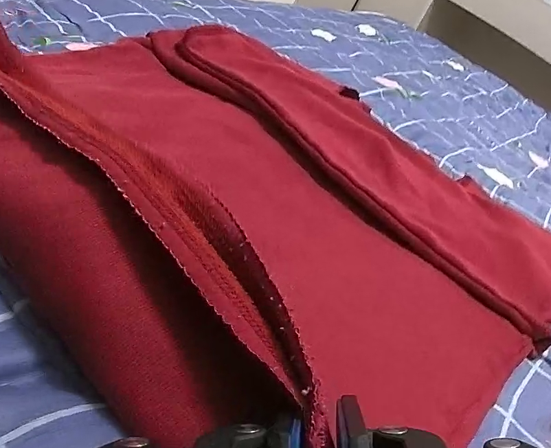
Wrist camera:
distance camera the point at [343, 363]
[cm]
21.6

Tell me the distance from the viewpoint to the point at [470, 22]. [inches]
72.6

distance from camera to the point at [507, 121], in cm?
94.0

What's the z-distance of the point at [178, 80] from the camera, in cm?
43.3

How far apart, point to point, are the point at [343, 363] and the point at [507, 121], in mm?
883

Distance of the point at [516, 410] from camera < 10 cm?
nope

